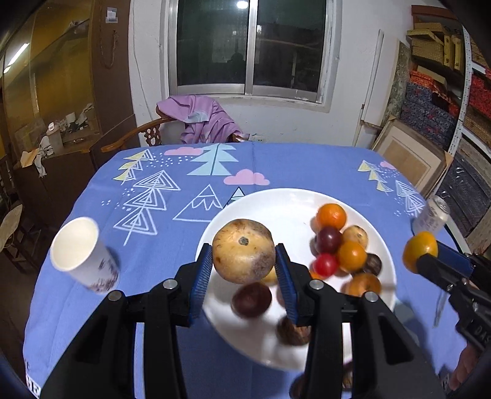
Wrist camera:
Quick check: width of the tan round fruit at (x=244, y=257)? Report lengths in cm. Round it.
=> Around 4 centimetres.
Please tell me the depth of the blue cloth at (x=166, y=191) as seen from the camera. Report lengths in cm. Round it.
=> Around 33 centimetres.
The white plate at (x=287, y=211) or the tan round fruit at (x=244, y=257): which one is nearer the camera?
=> The tan round fruit.
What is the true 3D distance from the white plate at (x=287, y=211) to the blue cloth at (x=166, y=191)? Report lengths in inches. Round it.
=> Around 9 inches.
